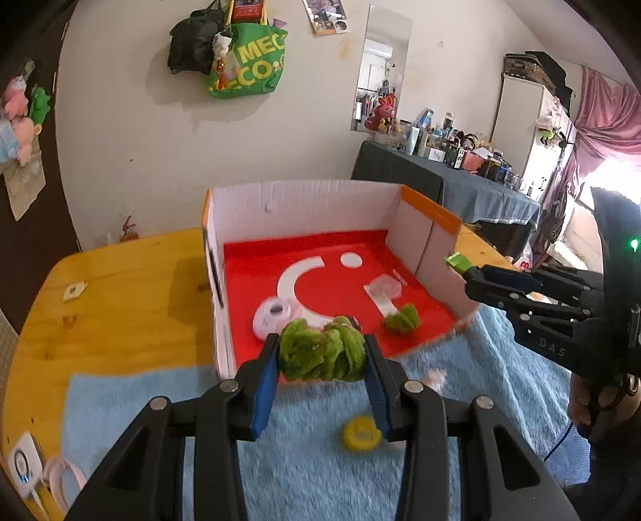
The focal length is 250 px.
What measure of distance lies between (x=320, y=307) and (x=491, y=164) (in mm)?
1607

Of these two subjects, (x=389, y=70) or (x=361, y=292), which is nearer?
(x=361, y=292)

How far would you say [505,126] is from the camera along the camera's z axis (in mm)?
1251

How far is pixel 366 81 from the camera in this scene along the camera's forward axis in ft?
3.333

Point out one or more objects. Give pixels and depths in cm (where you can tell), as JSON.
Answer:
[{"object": "blue towel", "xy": [305, 461], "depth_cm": 15.4}, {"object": "green fuzzy scrunchie", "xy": [323, 355], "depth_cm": 10.3}, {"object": "yellow cap", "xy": [361, 433], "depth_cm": 16.7}, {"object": "open cardboard box", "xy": [305, 209], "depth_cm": 33.0}, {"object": "clear plastic case", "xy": [385, 287]}, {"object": "wooden table", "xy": [120, 297], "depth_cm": 26.1}]

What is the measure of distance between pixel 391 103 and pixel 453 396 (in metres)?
1.465

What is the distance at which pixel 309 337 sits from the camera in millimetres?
106

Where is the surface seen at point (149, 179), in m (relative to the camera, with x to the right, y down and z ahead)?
(-0.888, -0.503, 0.997)

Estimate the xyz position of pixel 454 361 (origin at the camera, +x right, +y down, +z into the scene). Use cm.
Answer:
(15.2, 9.7, 23.6)

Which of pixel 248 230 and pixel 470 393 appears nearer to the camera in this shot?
pixel 470 393

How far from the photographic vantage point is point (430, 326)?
0.890 feet

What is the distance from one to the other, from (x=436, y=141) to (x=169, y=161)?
147.7 cm

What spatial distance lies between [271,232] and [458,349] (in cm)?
28.6

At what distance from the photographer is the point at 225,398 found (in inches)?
2.74

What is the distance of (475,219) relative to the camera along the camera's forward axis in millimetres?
1035

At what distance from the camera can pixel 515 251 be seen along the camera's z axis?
4.529 ft

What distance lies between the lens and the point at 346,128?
1179 mm

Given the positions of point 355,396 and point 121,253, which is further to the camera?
point 121,253
